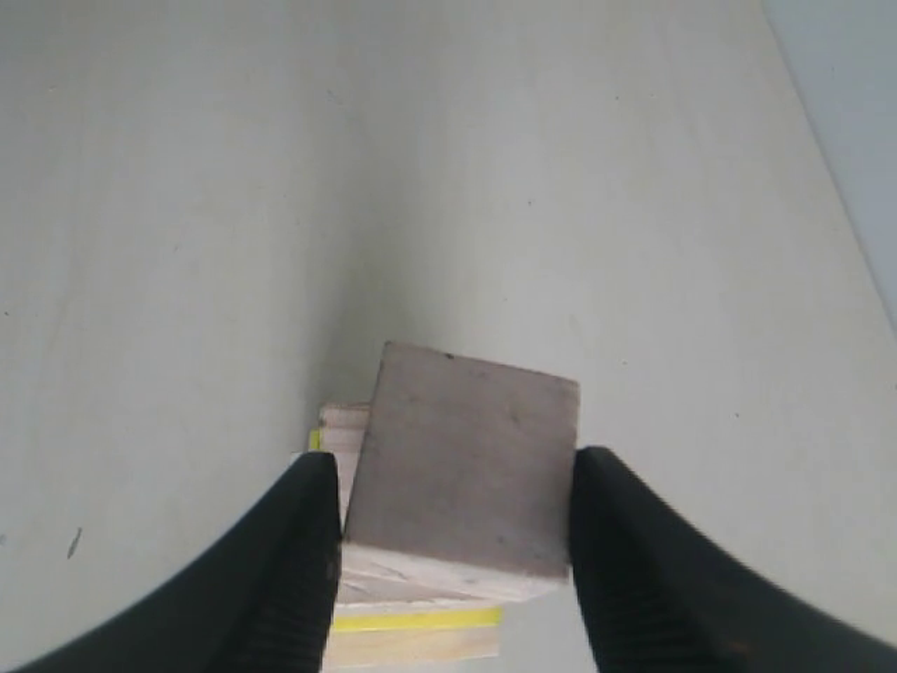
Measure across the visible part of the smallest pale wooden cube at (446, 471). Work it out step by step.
Real span ≈ 3.5 cm
Edges: (361, 456), (567, 494)
Apparent span = sqrt((567 - 361)^2 + (494 - 456)^2) = 209 px
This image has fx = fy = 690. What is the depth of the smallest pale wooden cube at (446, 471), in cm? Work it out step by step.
Depth = focal length * real span / apparent span = 690 * 3.5 / 209 = 11.6 cm
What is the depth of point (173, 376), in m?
0.374
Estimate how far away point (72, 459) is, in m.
0.349
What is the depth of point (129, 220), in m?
0.412
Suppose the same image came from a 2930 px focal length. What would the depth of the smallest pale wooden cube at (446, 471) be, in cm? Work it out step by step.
Depth = focal length * real span / apparent span = 2930 * 3.5 / 209 = 49.1 cm
